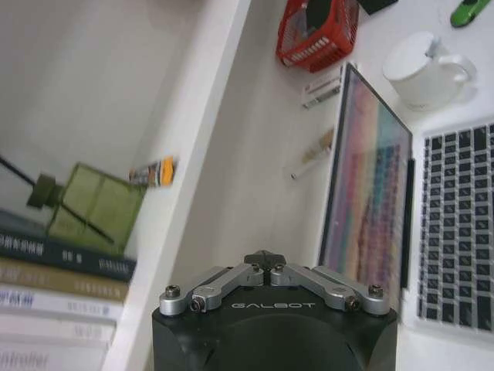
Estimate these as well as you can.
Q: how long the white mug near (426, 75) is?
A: 12.0 centimetres
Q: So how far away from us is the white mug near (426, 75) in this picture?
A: 44.7 centimetres
